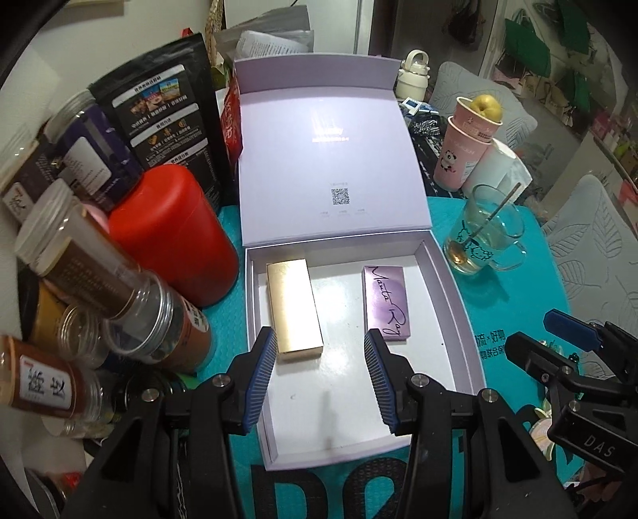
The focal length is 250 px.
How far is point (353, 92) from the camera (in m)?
0.27
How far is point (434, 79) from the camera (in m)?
0.57
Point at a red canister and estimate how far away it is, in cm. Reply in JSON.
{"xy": [172, 235], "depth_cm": 17.6}
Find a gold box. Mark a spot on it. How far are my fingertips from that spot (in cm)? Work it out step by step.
Where the fingertips would meet: pixel (317, 334), depth ~ 13.1 cm
Gold box: pixel (293, 310), depth ~ 23.7 cm
Ahead = object depth - fingertip depth = 23.7 - 13.1 = 10.6 cm
Right of the fingertips ~ -2.3 cm
Down from the fingertips ~ 0.4 cm
Total distance = sqrt(ahead**2 + right**2 + down**2) = sqrt(10.6**2 + (-2.3)**2 + 0.4**2) = 10.9 cm
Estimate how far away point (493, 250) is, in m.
0.24
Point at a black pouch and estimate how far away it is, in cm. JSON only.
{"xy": [160, 111], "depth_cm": 18.0}
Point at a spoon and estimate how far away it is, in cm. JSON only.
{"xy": [457, 252], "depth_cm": 29.2}
